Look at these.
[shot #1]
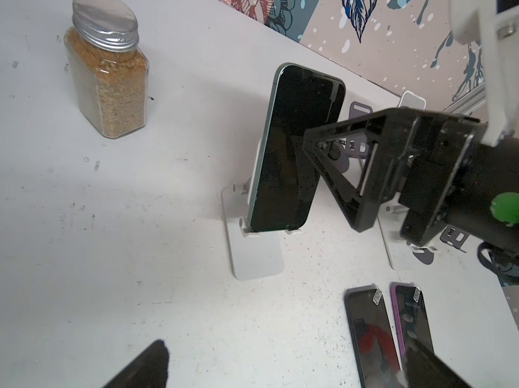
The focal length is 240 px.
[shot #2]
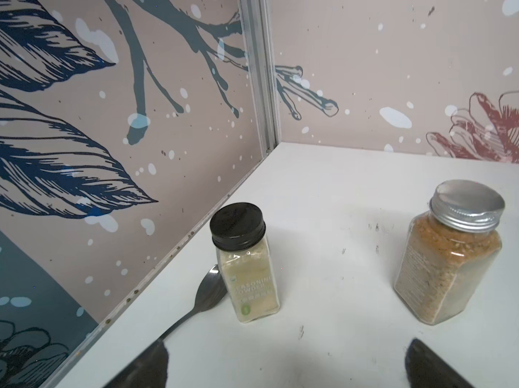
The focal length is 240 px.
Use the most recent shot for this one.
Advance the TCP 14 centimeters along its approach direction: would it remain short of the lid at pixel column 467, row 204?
No
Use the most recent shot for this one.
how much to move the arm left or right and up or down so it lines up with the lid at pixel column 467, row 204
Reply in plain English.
Move 12.5 centimeters to the right and 1.7 centimeters up to align with the lid at pixel column 467, row 204.
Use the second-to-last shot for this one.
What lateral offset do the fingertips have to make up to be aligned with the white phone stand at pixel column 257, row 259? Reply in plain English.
About 2.9 centimeters to the left.
